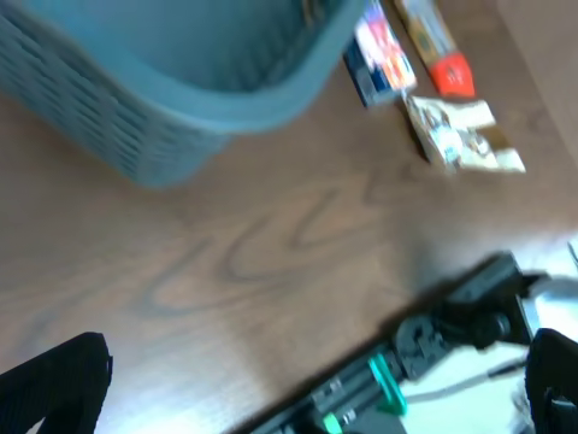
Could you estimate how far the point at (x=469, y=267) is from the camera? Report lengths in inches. 24.3 in
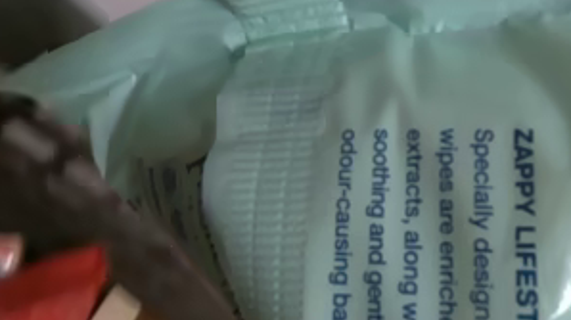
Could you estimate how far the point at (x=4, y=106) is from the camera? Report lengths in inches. 11.3 in
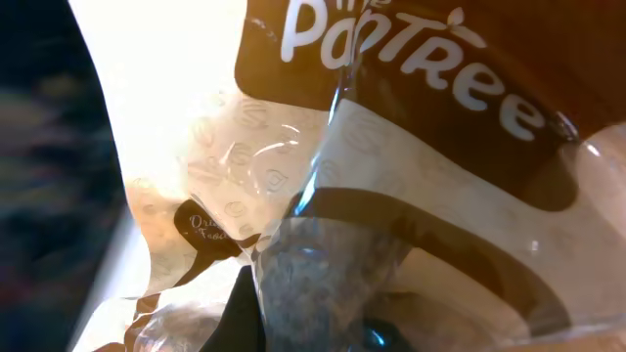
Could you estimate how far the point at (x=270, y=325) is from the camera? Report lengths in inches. 2.3 in
